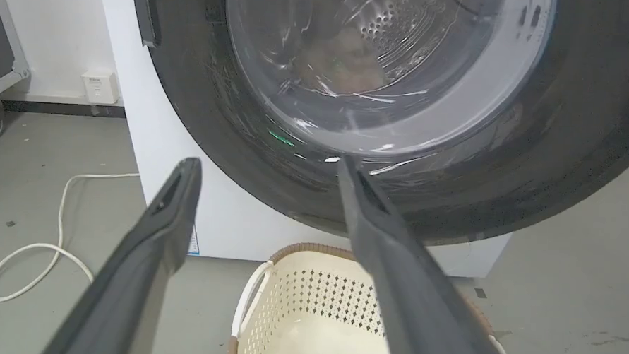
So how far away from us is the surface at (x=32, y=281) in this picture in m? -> 0.598
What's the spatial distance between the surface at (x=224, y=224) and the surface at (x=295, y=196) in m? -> 0.184
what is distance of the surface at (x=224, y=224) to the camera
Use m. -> 0.592
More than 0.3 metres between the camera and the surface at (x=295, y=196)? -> yep
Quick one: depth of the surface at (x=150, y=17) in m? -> 0.347
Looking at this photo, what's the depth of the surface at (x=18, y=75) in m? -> 0.923
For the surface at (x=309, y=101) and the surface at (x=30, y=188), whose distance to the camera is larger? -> surface at (x=30, y=188)
